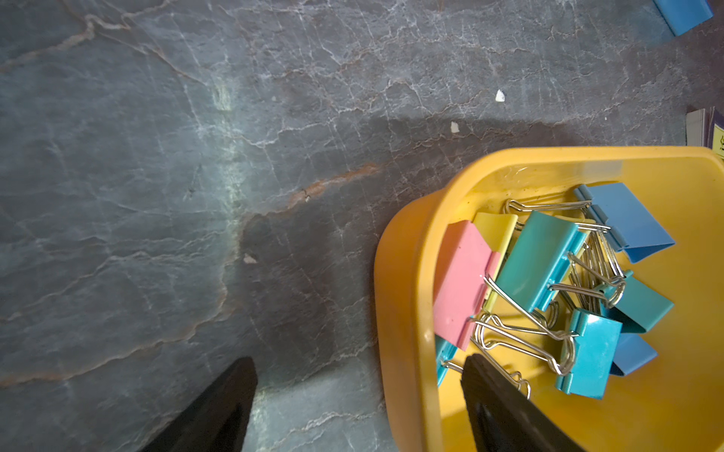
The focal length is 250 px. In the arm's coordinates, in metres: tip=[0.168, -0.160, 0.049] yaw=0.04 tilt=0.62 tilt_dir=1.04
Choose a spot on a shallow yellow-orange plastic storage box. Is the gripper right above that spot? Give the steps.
Shallow yellow-orange plastic storage box: at (660, 410)
Where the gripper would land: (330, 327)
Offset right in the image ≈ 0.211 m
Offset up in the image ≈ -0.062 m
Image right, in the arm's axes = (cos(yaw), sin(yaw)) = (cos(0.04), sin(0.04)) = (0.999, 0.040)
Image up, in the arm's axes = (-sin(yaw), cos(yaw)) = (-0.040, 0.999)
Move = offset right · image right + offset up · image up = 0.211 · (0.999, 0.040) + (-0.062) · (-0.040, 0.999) = (0.213, -0.053) m
New position = tip + move = (0.168, -0.160) + (0.213, -0.053) = (0.381, -0.213) m
Length of the move = √(0.213² + (-0.053)²) = 0.219 m
Lined up (within 0.02 m)? 0.219 ≥ 0.02, so no
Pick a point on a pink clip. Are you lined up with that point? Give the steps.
Pink clip: at (466, 258)
Where the gripper would land: (330, 327)
Offset right in the image ≈ 0.059 m
Offset up in the image ≈ 0.036 m
Image right, in the arm's axes = (cos(yaw), sin(yaw)) = (cos(0.04), sin(0.04)) = (0.999, 0.040)
Image up, in the arm's axes = (-sin(yaw), cos(yaw)) = (-0.040, 0.999)
Move = offset right · image right + offset up · image up = 0.059 · (0.999, 0.040) + 0.036 · (-0.040, 0.999) = (0.058, 0.038) m
New position = tip + move = (0.168, -0.160) + (0.058, 0.038) = (0.226, -0.122) m
Length of the move = √(0.058² + 0.038²) = 0.069 m
Lined up (within 0.02 m)? 0.069 ≥ 0.02, so no
